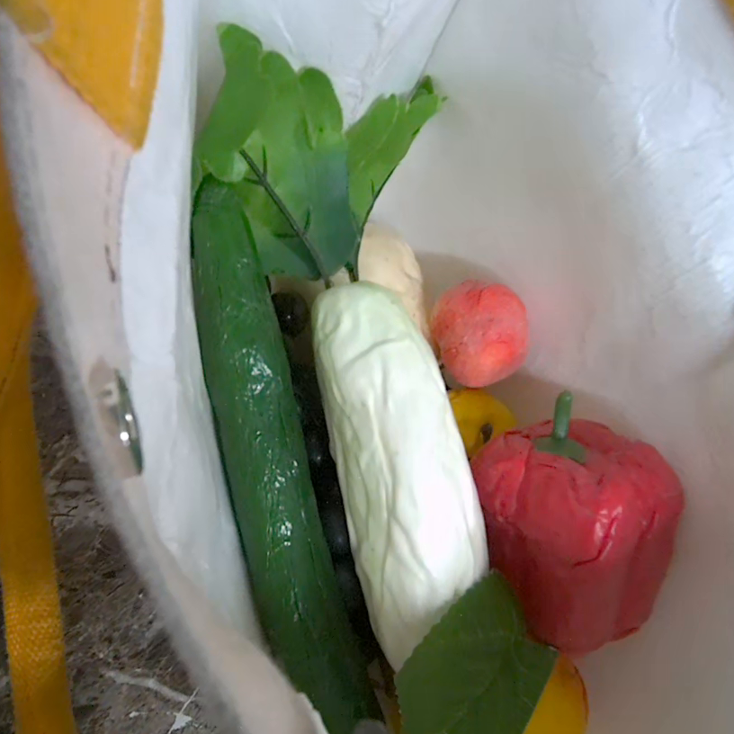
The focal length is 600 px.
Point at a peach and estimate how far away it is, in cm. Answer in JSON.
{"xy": [480, 334], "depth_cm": 23.7}
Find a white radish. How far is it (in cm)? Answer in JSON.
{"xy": [395, 469], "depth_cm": 18.6}
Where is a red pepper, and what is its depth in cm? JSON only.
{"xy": [582, 524], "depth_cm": 19.1}
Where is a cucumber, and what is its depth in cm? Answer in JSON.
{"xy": [273, 478], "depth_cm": 18.8}
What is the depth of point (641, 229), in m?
0.189
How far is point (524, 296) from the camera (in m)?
0.234
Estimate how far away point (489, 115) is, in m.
0.210
